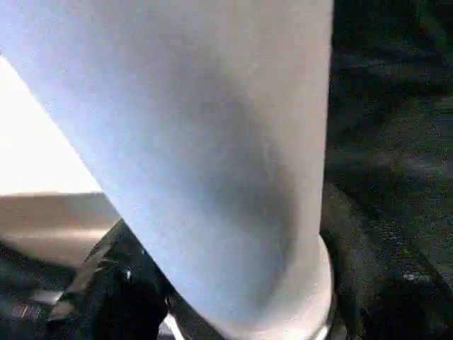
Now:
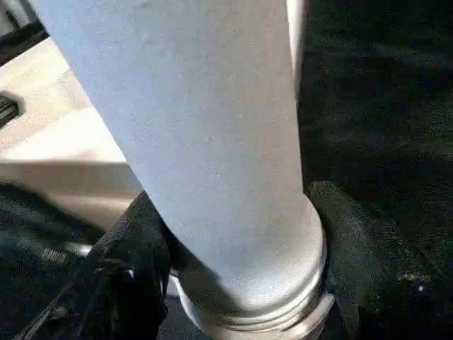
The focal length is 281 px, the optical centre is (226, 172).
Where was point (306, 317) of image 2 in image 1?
out of view
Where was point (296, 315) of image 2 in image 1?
out of view
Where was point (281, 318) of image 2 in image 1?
out of view
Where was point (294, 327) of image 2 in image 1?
out of view
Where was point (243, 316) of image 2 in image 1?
out of view
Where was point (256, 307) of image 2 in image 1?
out of view
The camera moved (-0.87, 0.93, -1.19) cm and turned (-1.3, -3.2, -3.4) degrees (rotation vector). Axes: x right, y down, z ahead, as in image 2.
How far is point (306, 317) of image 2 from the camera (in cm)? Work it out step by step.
In image 1: out of view, so can't triangulate
Estimated depth ≈ 9.0 cm
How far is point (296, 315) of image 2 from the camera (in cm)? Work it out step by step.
In image 1: out of view, so can't triangulate
Estimated depth ≈ 8.9 cm
